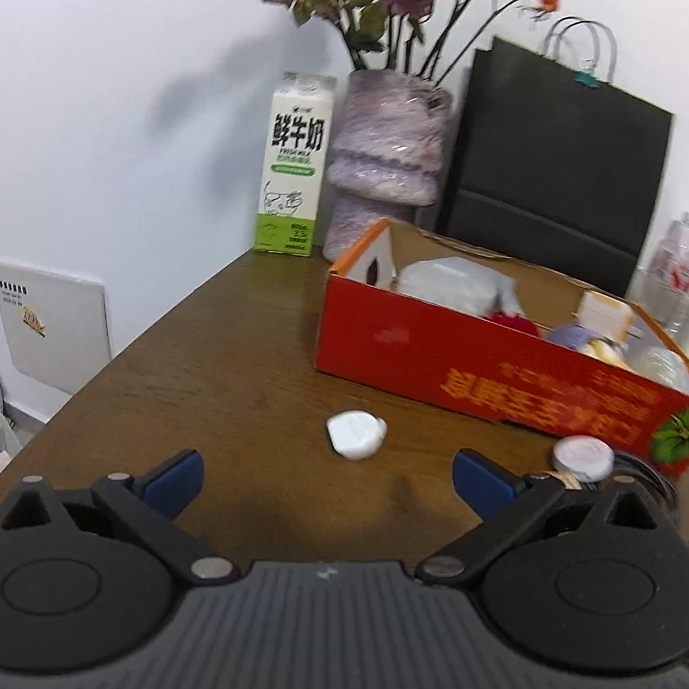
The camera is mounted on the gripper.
Answer down or up: on screen, which way is the milk carton at <291, 170> from the red cardboard box at <492, 371>?
up
Would the gripper, opening to 0.06 meters, be too small for the small white case at <357, 433>? Reply YES or NO.
NO.
Along the camera's axes, how far is it from the milk carton at <291, 170> to the small white case at <357, 433> in each of left/right, up/down and forward/back? Report lengths in m. Positive means right and down and forward.
(+0.061, +0.261, -0.223)
In comparison with the red cardboard box at <492, 371>, is the milk carton at <291, 170> positioned left or right in the photo?
left
camera fixed. does the round white disc move left or right to get centred horizontally?
left
On screen, must the round white disc move down or up to reach the milk carton at <291, 170>?
up
Is the round white disc positioned nearer to the camera than the milk carton at <291, 170>, or farther away from it? Answer with closer or farther.
closer
